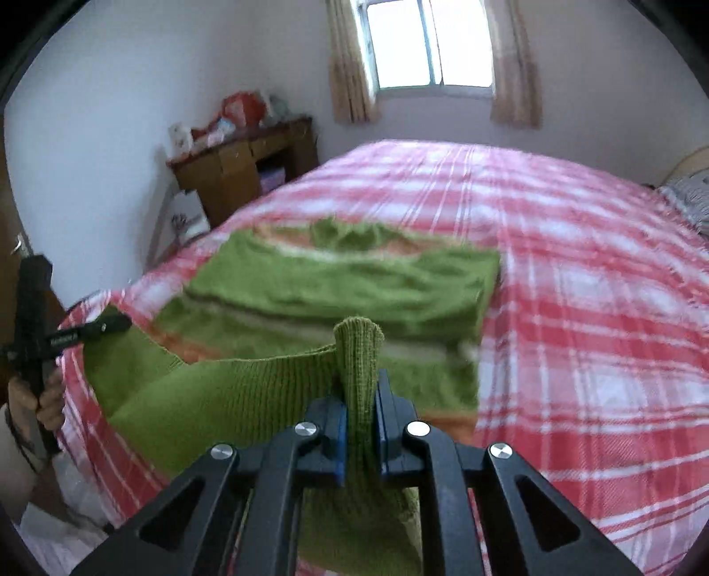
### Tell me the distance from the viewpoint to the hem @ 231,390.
14.4 centimetres

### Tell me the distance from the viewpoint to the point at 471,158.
81.2 centimetres

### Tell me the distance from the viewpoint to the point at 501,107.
134.3 centimetres

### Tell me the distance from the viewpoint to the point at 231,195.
153.1 centimetres

